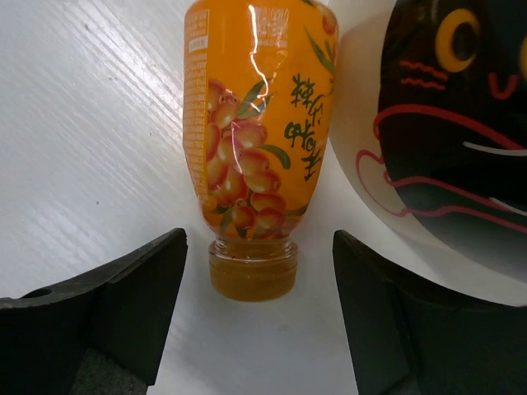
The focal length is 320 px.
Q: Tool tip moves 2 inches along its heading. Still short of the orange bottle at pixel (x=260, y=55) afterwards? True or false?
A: false
